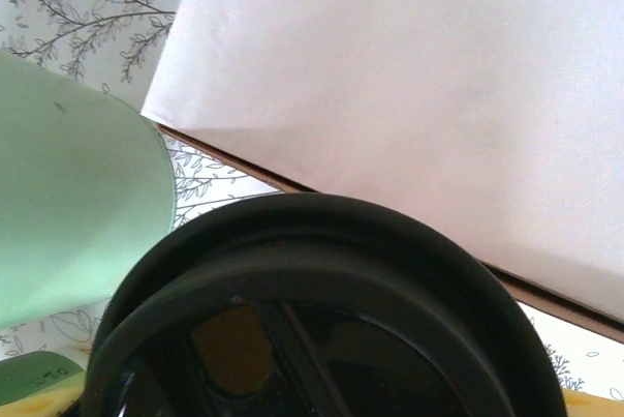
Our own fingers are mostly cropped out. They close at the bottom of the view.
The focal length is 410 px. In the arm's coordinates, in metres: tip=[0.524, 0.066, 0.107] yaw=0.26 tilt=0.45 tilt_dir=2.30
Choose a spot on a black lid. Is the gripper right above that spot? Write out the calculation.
Black lid: at (314, 362)
Where the gripper would land: (301, 402)
Offset right in the picture ≈ 0.010 m
Offset up in the picture ≈ 0.020 m
Picture right, in the arm's axes = (cos(yaw), sin(yaw)) = (cos(0.26), sin(0.26)) = (0.966, 0.257)
Picture up, in the arm's axes = (-sin(yaw), cos(yaw)) = (-0.257, 0.966)
Move = offset right × picture right + offset up × picture up = 0.010 × (0.966, 0.257) + 0.020 × (-0.257, 0.966) = (0.005, 0.022) m
Target = tip + move = (0.524, 0.066) + (0.005, 0.022) = (0.529, 0.088) m
Length of the move = √(0.005² + 0.022²) = 0.023 m
Lined up (within 0.02 m)? 0.023 ≥ 0.02, so no
